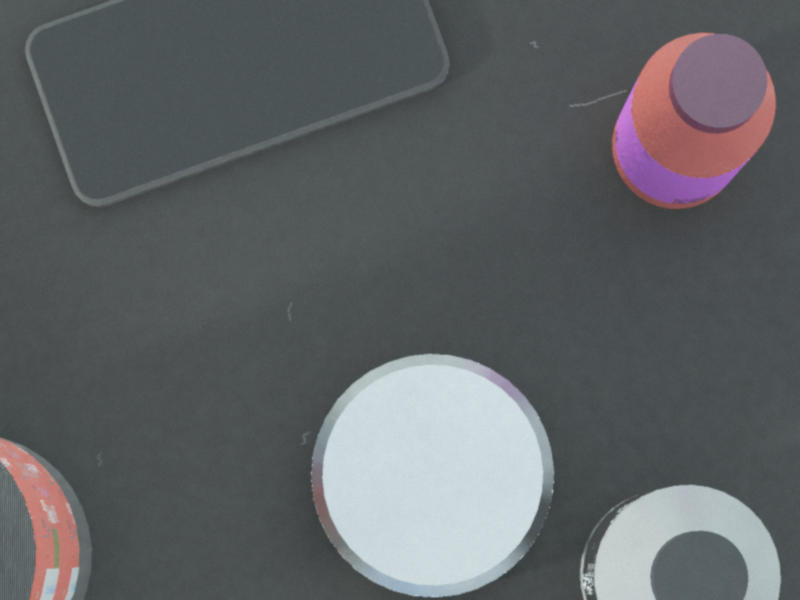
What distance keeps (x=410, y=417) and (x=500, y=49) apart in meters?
0.145

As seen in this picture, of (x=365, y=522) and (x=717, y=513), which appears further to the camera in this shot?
(x=365, y=522)

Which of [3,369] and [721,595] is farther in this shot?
[3,369]

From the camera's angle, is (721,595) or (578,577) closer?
(721,595)

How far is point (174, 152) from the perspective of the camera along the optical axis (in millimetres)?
1012

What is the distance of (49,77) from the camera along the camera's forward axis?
101.4cm

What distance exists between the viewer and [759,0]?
1.025 metres

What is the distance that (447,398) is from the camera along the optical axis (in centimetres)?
97.7

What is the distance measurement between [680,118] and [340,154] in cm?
16.6

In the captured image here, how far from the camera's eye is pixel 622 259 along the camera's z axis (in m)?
1.017

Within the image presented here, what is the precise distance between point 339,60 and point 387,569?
0.613ft

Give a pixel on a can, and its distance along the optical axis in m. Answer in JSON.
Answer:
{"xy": [432, 475], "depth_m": 0.975}

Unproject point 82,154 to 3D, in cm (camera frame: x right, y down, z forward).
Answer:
(-11.5, -5.3, 101.2)

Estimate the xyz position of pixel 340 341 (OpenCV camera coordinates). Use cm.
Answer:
(-2.2, 1.5, 101.4)

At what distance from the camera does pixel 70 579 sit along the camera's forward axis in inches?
37.30

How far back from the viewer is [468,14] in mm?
1025

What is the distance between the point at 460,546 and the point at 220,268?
13.7 centimetres

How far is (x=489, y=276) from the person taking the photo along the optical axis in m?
1.016
